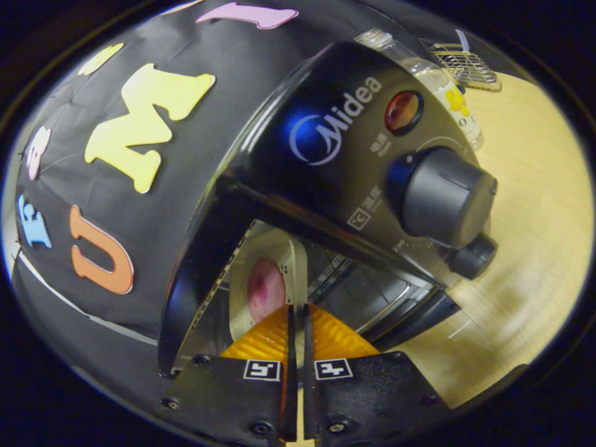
pixel (257, 366) depth (from camera) = 6.1 cm
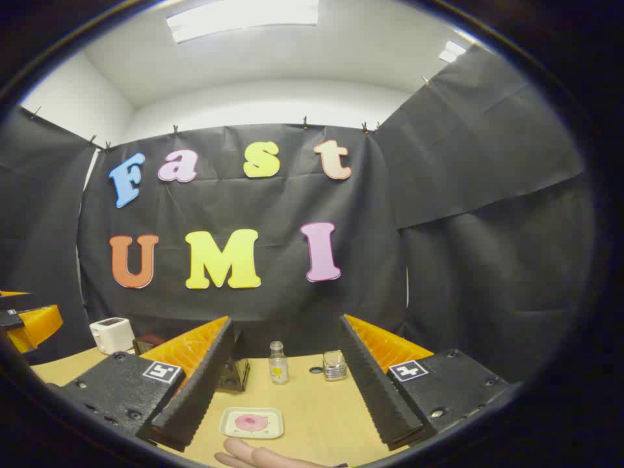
the small jar seen at (335, 366) depth (from camera) = 59.3 cm
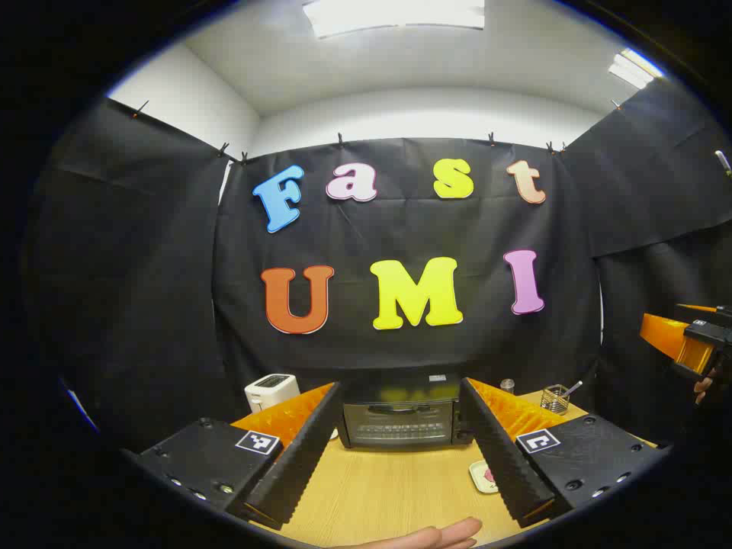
the white toaster seen at (270, 391) depth (from camera) = 61.6 cm
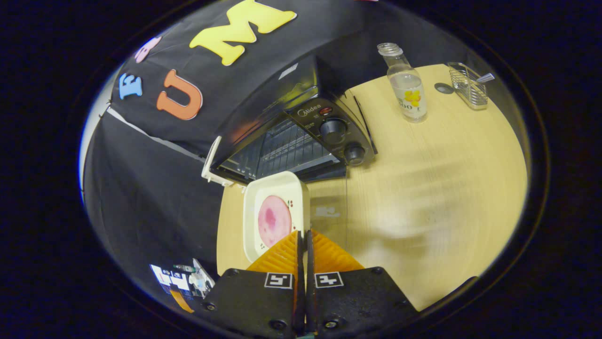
the white plate seen at (254, 212) depth (from camera) = 23.3 cm
